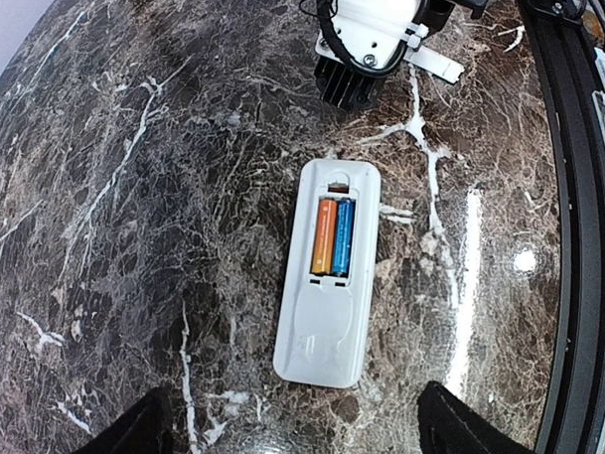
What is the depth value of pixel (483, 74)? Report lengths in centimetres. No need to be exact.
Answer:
Approximately 23 centimetres.
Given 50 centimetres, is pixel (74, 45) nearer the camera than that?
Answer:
yes
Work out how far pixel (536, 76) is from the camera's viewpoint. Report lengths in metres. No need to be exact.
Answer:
About 0.22 metres.
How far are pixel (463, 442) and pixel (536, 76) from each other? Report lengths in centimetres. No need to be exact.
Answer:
Around 29 centimetres, point to point.
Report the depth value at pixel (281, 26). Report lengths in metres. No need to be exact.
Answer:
Roughly 0.27 metres.
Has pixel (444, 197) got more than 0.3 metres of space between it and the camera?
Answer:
no
